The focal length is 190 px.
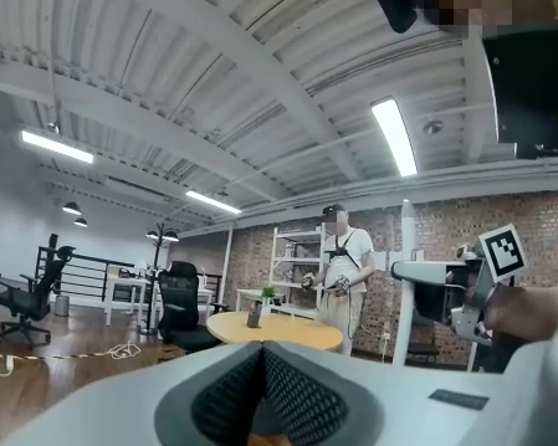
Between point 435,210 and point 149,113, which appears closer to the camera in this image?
point 149,113

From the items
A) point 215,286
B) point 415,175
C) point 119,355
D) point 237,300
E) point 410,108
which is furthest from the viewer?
point 215,286

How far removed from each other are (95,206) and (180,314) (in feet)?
26.631

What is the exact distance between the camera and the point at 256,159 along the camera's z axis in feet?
14.900

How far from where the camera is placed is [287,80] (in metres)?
2.303

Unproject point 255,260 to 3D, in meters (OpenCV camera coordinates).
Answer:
(-0.839, 1.327, 6.540)

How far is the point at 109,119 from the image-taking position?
2371 mm

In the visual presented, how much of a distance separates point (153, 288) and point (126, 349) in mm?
1510

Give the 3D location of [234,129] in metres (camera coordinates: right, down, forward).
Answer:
(-0.876, -1.896, 3.572)

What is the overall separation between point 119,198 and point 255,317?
8.436 m

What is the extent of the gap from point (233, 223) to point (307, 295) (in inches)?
180.07

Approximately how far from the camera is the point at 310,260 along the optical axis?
4.065 m

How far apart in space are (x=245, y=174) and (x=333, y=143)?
7.932 feet

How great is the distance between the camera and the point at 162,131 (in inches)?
121.96

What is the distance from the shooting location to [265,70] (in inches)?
78.36

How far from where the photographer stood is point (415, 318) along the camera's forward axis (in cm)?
311.5

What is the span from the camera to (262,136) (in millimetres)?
3727

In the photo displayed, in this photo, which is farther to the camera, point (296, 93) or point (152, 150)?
point (152, 150)

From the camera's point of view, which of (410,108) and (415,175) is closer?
(410,108)

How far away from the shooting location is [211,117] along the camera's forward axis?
3.237 m

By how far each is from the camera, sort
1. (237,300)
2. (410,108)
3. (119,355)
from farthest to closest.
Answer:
1. (237,300)
2. (410,108)
3. (119,355)

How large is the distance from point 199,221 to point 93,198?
16.720 ft

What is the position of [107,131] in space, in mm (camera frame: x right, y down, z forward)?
(-3955, -2298, 3255)
